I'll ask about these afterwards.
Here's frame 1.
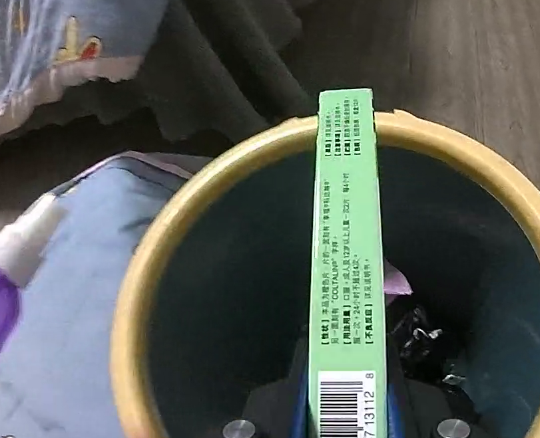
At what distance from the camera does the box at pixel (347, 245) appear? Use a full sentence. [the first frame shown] The depth at the box at pixel (347, 245) is 10.6 cm.
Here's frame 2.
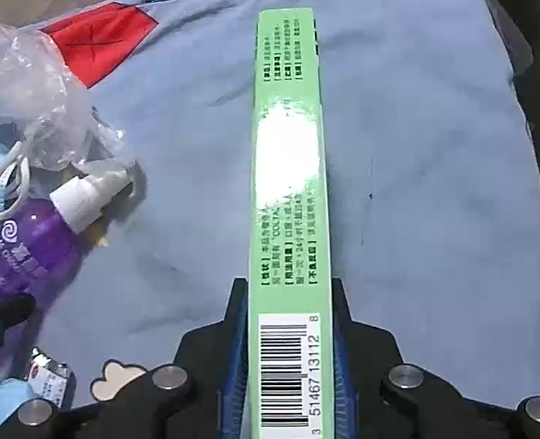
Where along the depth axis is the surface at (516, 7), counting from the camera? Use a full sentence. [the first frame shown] The surface at (516, 7) has a depth from the camera of 66.3 cm.
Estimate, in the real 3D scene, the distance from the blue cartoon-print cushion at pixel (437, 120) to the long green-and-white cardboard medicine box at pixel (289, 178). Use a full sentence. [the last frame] Measured point to point, the blue cartoon-print cushion at pixel (437, 120) and the long green-and-white cardboard medicine box at pixel (289, 178) are 9.7 cm apart.
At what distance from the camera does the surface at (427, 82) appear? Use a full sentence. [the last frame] The camera sees the surface at (427, 82) at a depth of 17.8 cm.
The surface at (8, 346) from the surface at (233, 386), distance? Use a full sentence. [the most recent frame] A straight line from the surface at (8, 346) to the surface at (233, 386) would be 16.4 cm long.
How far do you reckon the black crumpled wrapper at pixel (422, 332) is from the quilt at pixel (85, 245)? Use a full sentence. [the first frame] The vector from the black crumpled wrapper at pixel (422, 332) to the quilt at pixel (85, 245) has a length of 31.6 cm.
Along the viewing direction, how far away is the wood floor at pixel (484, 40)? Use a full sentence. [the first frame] From where the picture was taken, the wood floor at pixel (484, 40) is about 62.8 cm away.
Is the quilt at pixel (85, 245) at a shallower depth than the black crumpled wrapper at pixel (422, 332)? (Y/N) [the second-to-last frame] Y
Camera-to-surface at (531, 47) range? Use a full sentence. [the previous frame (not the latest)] Looking through the camera, the surface at (531, 47) is about 58.9 cm away.
